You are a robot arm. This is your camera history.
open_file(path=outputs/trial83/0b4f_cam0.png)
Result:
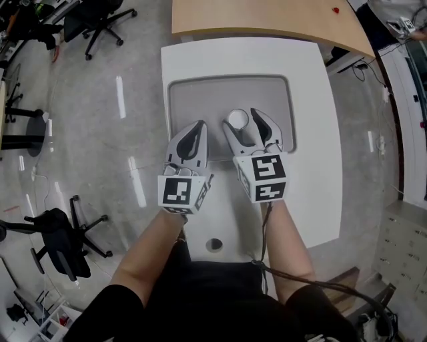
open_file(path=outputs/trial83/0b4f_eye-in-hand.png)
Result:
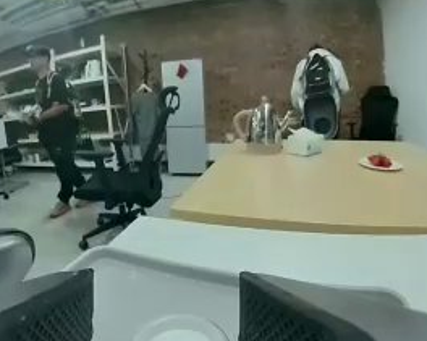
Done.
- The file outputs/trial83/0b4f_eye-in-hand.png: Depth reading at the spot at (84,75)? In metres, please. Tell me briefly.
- Close to 3.12 m.
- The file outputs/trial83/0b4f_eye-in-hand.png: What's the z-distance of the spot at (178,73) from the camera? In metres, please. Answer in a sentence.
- The camera is 2.80 m from the spot at (178,73).
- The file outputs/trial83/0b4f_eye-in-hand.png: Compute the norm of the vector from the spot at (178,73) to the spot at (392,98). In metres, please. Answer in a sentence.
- That's roughly 2.73 m.
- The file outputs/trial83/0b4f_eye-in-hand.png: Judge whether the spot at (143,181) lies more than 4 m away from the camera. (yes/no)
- no
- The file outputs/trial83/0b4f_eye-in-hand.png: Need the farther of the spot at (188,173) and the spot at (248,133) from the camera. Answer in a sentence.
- That's the spot at (188,173).
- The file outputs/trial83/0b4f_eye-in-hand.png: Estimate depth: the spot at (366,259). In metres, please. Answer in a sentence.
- Its depth is about 0.32 m.
